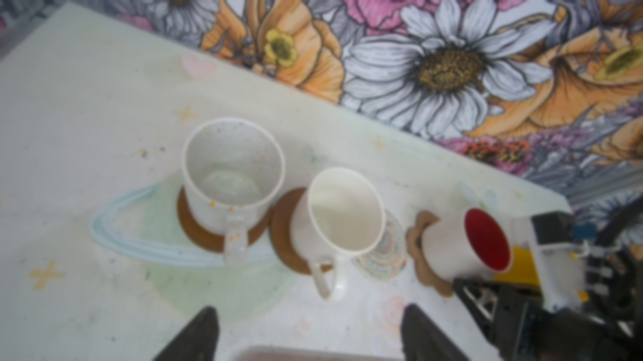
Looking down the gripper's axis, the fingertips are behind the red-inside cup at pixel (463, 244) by 7 inches.
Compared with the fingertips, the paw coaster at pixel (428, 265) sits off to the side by 7 inches to the right.
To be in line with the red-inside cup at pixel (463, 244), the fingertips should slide 8 inches to the right.
